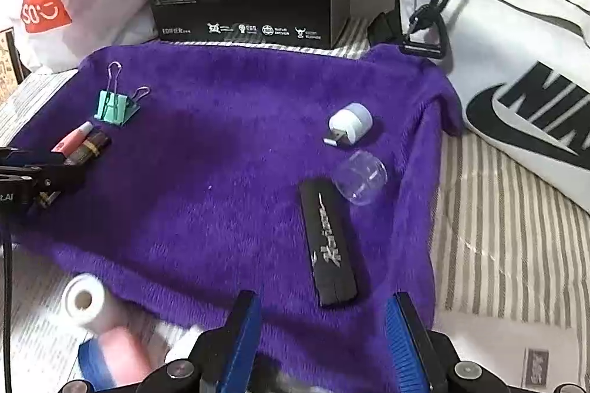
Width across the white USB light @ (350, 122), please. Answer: 2.4 cm
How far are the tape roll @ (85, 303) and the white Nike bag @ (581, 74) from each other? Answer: 30.0 cm
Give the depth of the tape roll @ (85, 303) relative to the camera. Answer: 15.5 cm
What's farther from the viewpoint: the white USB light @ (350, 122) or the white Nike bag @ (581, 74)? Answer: the white USB light
